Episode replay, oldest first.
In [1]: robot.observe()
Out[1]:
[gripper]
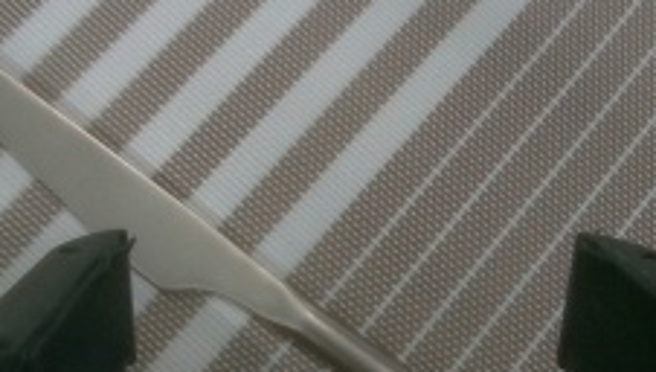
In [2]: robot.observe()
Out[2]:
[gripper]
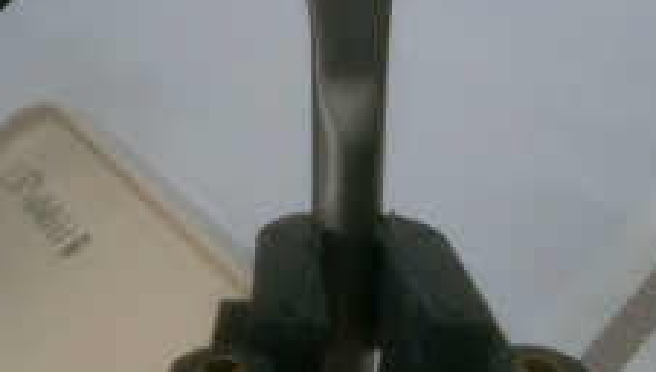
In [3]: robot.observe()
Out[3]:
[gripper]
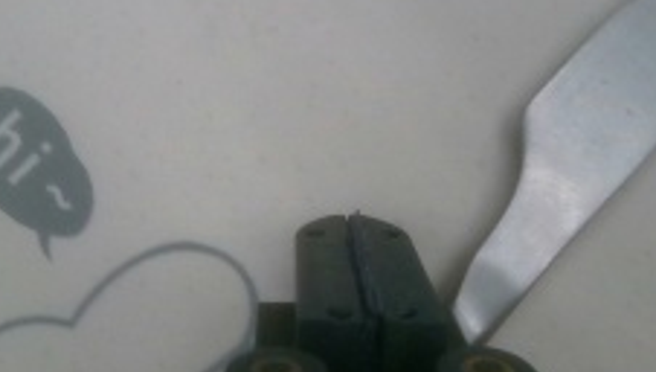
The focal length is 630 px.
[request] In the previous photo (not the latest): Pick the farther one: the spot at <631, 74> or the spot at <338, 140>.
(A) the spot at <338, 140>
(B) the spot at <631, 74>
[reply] B
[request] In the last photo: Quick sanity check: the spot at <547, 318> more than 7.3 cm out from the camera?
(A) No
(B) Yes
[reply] B
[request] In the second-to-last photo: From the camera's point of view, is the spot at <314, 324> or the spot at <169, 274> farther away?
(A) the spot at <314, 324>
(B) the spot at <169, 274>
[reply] B
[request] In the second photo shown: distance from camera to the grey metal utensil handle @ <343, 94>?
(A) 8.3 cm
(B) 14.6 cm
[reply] A
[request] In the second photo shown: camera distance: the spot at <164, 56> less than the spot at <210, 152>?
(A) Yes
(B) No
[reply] B
